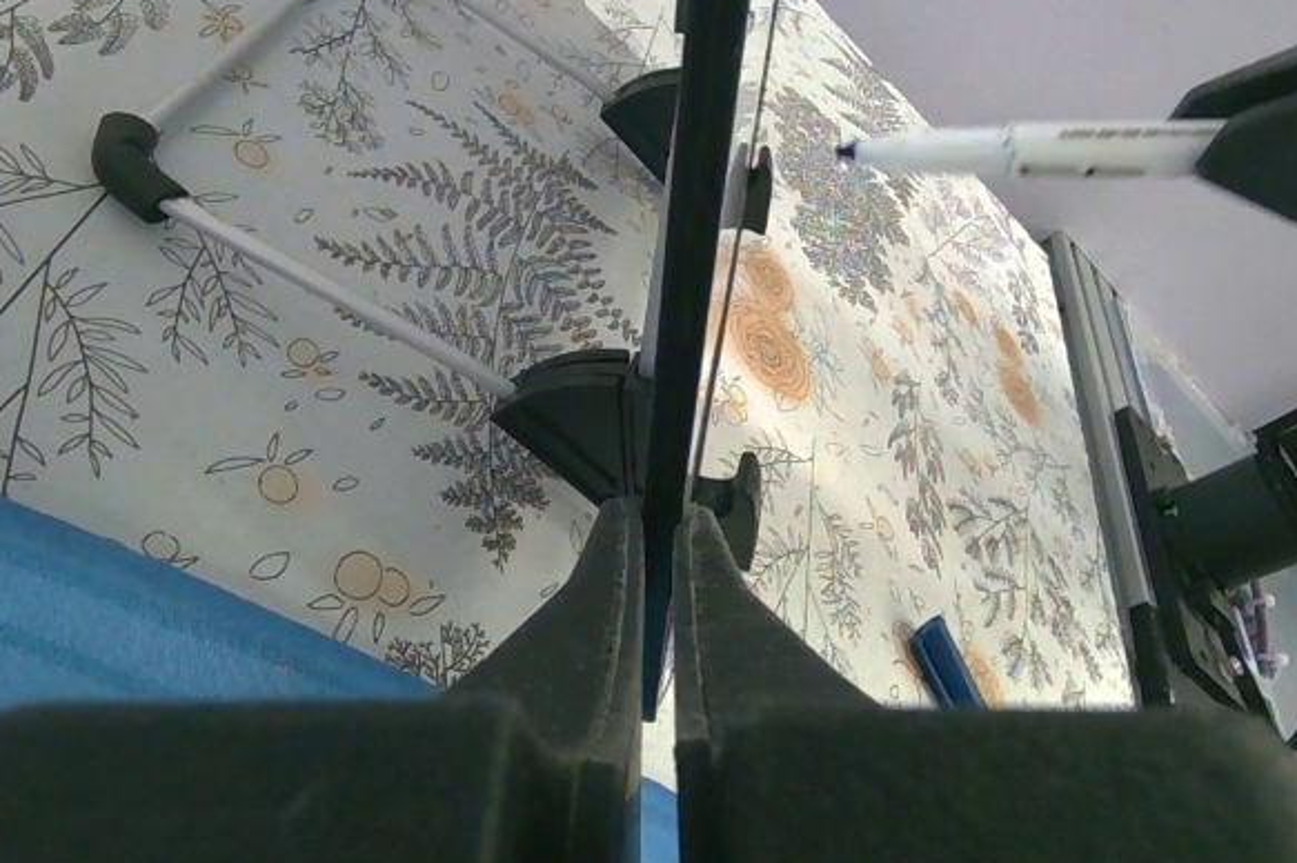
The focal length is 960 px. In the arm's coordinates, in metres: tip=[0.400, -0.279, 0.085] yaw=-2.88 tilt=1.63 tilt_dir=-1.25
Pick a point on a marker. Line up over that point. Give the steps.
Marker: pixel (1033, 147)
Where the gripper would land: (418, 706)
Offset right in the image ≈ 0.041 m
Offset up in the image ≈ 0.077 m
Image right, in the arm's axes = (cos(yaw), sin(yaw)) = (cos(-2.88), sin(-2.88)) = (-0.966, -0.259)
Image up, in the arm's axes = (-sin(yaw), cos(yaw)) = (0.259, -0.966)
Move = offset right · image right + offset up · image up = 0.041 · (-0.966, -0.259) + 0.077 · (0.259, -0.966) = (-0.020, -0.085) m
Target = tip + move = (0.400, -0.279) + (-0.020, -0.085) = (0.380, -0.364) m
Distance to move = √((-0.020)² + (-0.085)²) = 0.087 m
Lined up to begin with (within 0.02 m)? 0.087 ≥ 0.02, so no
